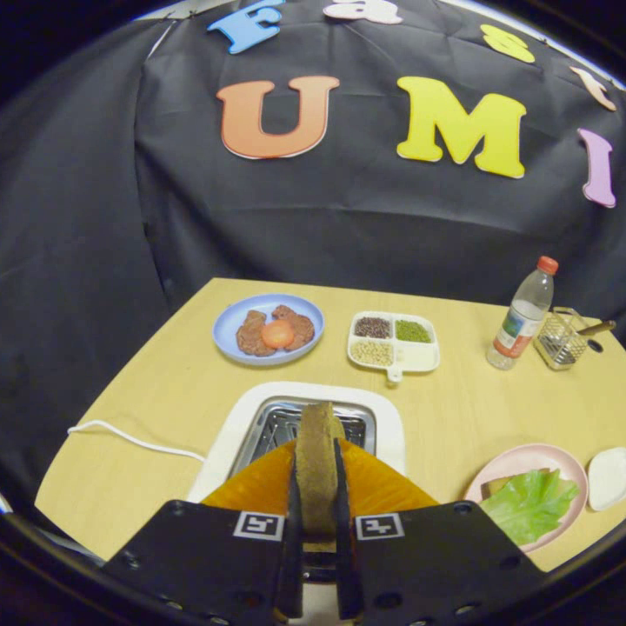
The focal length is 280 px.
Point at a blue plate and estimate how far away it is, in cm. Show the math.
Pixel: (226, 326)
Edge pixels: (214, 341), (324, 318)
Apparent size = √((324 - 214)² + (341 - 318)²) = 112 px
True size ≈ 20.7 cm
Distance from the camera = focal length · true size / apparent size = 280 · 20.7 / 112 = 51.8 cm
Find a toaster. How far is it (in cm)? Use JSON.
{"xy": [387, 417], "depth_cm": 17.5}
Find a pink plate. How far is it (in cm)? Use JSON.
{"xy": [523, 456], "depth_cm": 26.4}
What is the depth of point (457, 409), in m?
0.37
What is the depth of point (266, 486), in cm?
8.8
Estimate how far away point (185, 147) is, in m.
0.52
